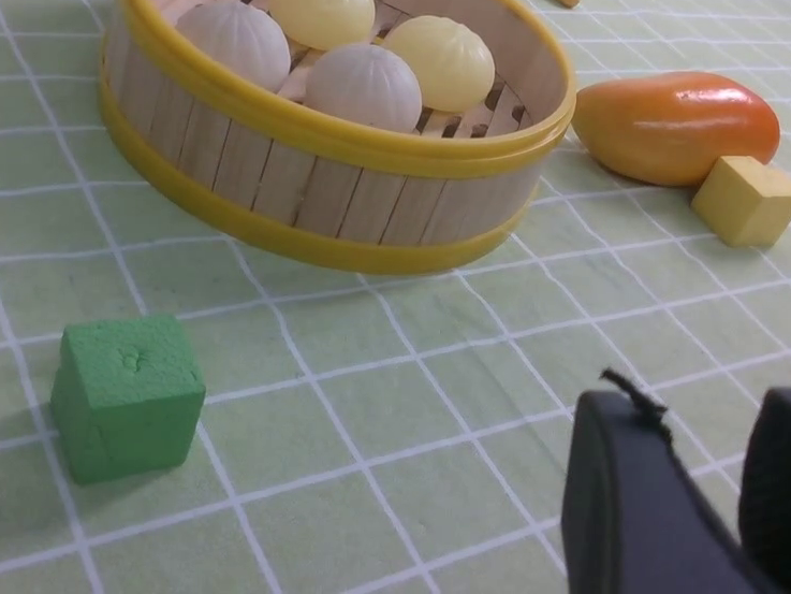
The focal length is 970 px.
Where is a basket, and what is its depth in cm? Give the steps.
Location: (355, 198)
Endpoints: (112, 15), (541, 165)
Span in the image = √((541 - 112)² + (165 - 15)²) = 454 px
Real span ≈ 19.2 cm
Distance from the camera = focal length × real span / span in the image = 970 × 19.2 / 454 = 41.0 cm
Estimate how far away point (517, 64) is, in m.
0.50
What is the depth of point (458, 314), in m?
0.40
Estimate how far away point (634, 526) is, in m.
0.09
